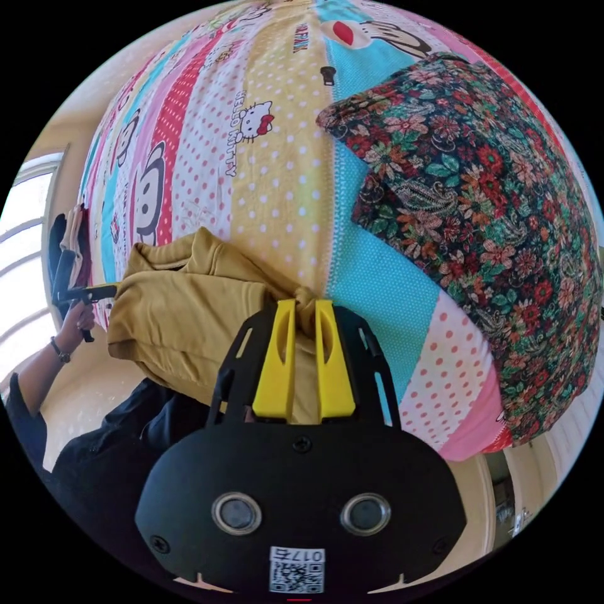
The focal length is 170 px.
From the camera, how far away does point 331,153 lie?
5.10 inches

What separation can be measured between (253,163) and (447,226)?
211 mm

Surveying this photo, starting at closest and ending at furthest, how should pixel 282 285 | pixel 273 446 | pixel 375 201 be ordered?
1. pixel 273 446
2. pixel 375 201
3. pixel 282 285

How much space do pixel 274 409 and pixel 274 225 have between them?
0.177 m

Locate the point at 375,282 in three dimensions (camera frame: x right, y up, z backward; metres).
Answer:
(0.073, 0.027, -0.168)

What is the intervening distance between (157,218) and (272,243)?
0.237 m

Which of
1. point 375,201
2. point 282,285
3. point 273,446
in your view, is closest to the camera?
point 273,446

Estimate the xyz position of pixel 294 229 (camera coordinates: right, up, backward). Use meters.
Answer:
(-0.009, 0.083, -0.173)

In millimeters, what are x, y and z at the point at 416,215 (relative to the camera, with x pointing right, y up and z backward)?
(100, 82, -123)

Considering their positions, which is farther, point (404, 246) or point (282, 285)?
point (282, 285)

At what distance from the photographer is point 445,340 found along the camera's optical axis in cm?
15.9

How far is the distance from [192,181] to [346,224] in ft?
0.743

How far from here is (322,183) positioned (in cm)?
14.6

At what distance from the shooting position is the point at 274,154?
146mm

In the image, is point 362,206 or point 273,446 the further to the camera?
point 362,206

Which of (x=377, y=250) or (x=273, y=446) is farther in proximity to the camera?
(x=377, y=250)

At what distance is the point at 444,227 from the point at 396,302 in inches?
3.44

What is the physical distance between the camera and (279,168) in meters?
0.152

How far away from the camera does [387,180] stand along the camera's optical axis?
0.118 m

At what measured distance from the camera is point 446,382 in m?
0.171

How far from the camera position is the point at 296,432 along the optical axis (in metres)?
0.048

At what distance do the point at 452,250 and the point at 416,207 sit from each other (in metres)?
0.050

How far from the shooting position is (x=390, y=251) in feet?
0.510
